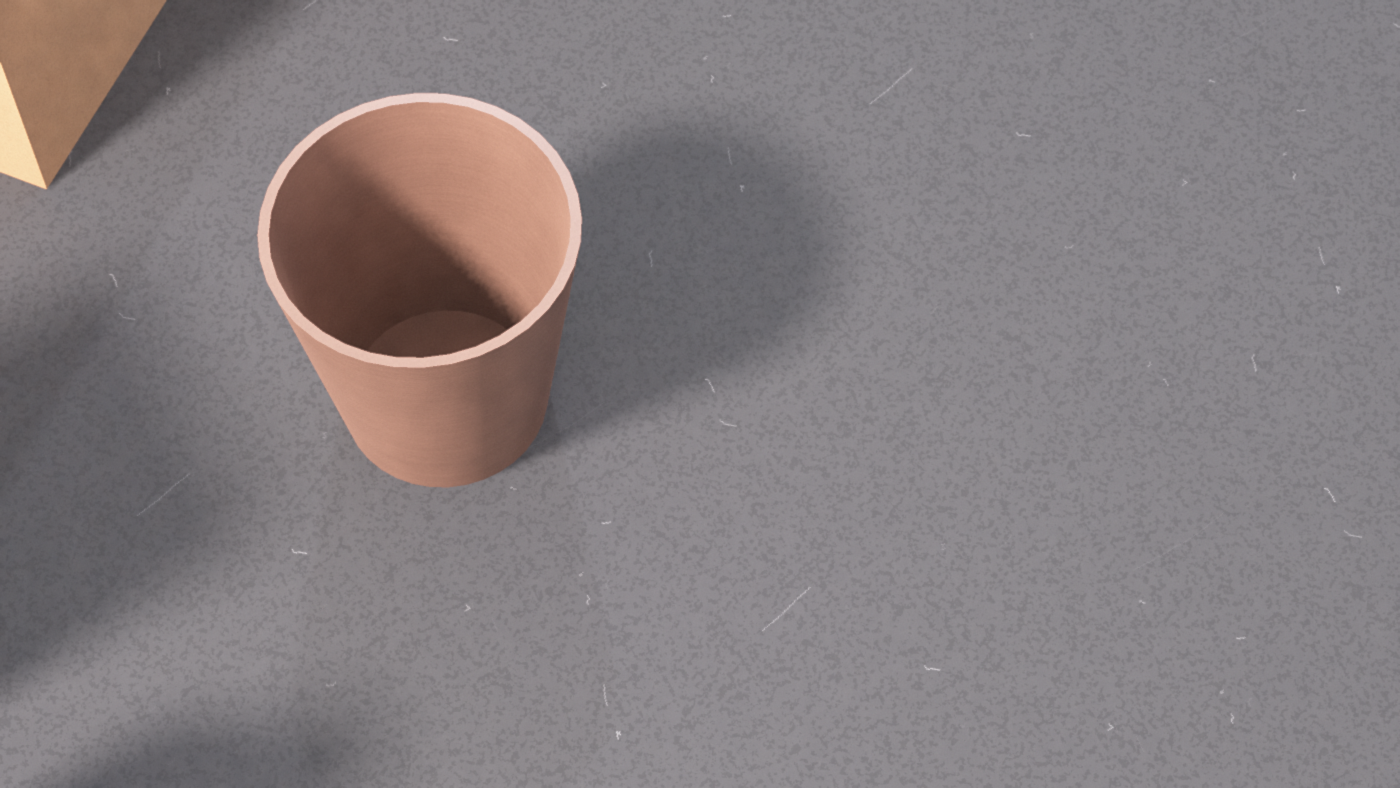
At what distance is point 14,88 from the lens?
84.9cm

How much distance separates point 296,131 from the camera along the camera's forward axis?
90.7cm

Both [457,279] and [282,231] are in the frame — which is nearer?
[282,231]

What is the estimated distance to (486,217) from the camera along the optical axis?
0.830 metres

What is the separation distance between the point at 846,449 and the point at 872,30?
15.7 cm

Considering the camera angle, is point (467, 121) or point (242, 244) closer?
point (467, 121)

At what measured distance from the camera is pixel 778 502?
0.843m

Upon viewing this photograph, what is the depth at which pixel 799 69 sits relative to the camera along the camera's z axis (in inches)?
36.21

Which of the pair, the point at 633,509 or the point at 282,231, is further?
the point at 633,509

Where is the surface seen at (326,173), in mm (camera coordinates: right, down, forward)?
(-107, -63, 799)

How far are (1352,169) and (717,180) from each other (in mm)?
205

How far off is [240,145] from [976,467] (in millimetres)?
260

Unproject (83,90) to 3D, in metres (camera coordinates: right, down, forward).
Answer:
(-0.198, -0.097, 0.896)

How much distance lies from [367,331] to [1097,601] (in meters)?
0.236

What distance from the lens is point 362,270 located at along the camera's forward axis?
2.753ft

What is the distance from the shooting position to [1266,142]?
907 millimetres

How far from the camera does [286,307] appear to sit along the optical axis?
2.497 ft

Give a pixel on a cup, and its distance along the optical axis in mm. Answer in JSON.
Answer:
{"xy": [427, 276], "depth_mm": 856}
